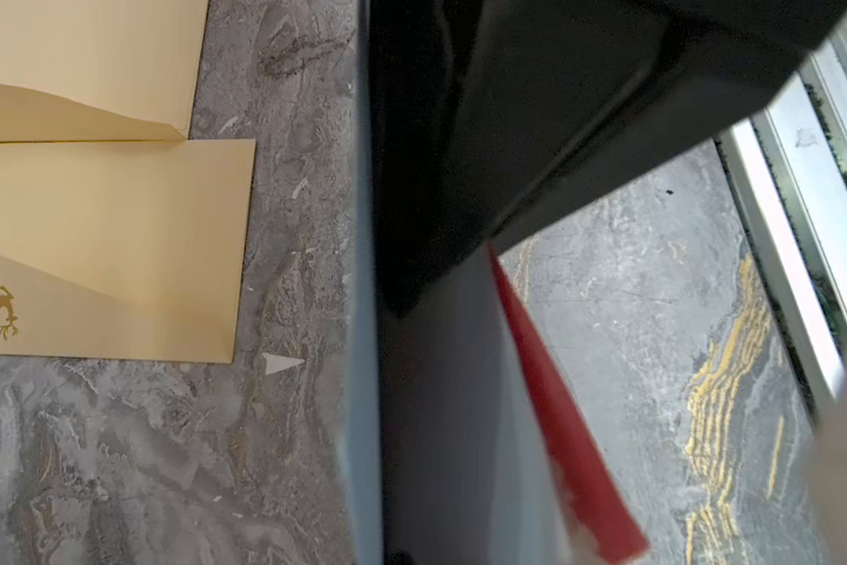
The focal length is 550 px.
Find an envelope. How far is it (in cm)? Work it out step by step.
Location: (62, 249)
Edge pixels: (33, 354), (41, 143)
Apparent span = √((41 − 33)² + (354 − 143)²) = 211 px
True span ≈ 10.7 cm
Depth = focal length × true span ÷ apparent span = 550 × 10.7 ÷ 211 = 27.9 cm
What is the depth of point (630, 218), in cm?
25.4
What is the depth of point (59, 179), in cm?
29.4
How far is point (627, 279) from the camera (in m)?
0.247
